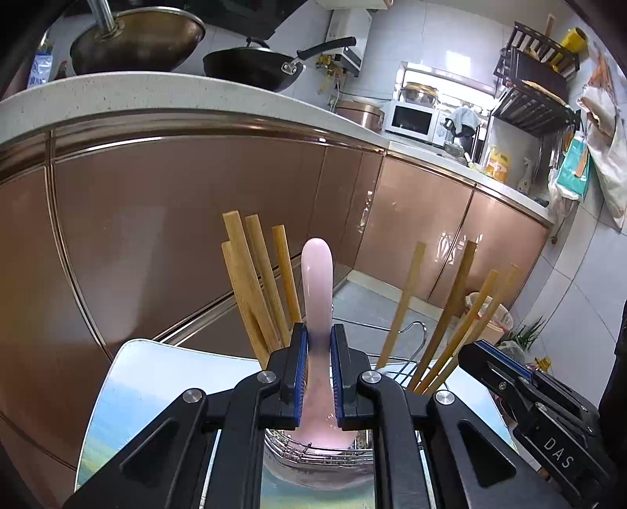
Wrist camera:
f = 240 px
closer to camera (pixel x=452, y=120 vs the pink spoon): The pink spoon
